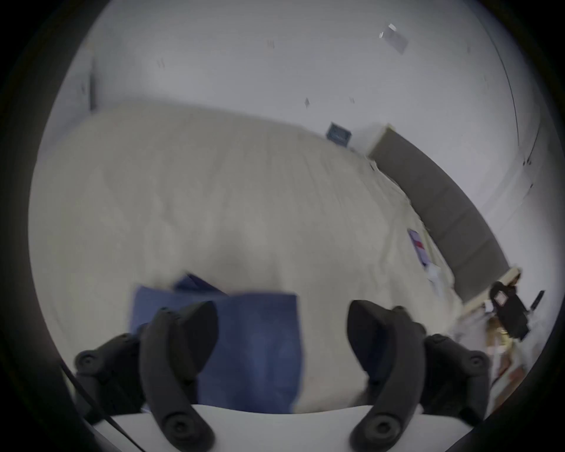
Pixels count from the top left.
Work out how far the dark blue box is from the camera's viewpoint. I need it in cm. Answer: Approximately 103.2 centimeters.
